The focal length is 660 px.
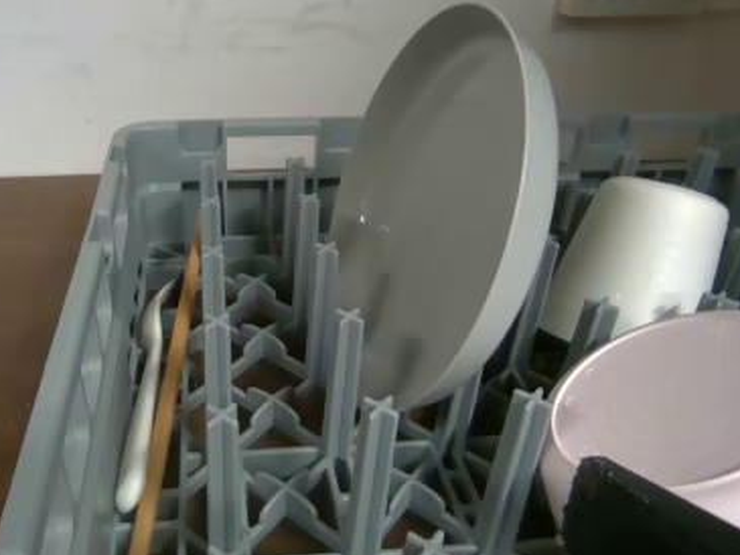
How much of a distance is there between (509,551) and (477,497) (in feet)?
0.087

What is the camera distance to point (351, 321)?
260 mm

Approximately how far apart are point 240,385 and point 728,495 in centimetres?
21.5

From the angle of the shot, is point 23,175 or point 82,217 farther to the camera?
point 23,175

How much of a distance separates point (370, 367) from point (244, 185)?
18.1 centimetres

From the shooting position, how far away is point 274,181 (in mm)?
450

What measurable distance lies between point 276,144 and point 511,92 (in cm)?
25.4

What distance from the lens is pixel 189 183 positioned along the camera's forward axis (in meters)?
0.436

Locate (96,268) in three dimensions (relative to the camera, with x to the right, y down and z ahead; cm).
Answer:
(-11.4, -0.4, 26.1)

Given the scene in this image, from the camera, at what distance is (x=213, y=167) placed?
419 millimetres

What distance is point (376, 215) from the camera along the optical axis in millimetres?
375

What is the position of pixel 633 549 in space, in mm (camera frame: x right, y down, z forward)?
(31, 33, 88)

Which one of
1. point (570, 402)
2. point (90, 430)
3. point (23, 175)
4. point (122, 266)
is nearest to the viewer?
point (90, 430)

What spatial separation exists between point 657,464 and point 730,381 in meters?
0.038

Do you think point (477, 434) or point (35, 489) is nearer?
point (35, 489)

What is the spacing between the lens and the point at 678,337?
25.8 centimetres

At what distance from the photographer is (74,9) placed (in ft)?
1.641

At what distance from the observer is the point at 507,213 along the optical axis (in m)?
0.234

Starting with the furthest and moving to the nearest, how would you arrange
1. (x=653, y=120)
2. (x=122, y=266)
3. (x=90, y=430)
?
(x=653, y=120) > (x=122, y=266) > (x=90, y=430)

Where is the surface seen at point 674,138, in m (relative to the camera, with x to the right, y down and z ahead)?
(0.213, -0.100, 0.509)

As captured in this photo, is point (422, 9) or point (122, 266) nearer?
point (122, 266)

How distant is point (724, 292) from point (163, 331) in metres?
0.357

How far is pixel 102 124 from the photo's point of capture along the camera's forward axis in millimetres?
556
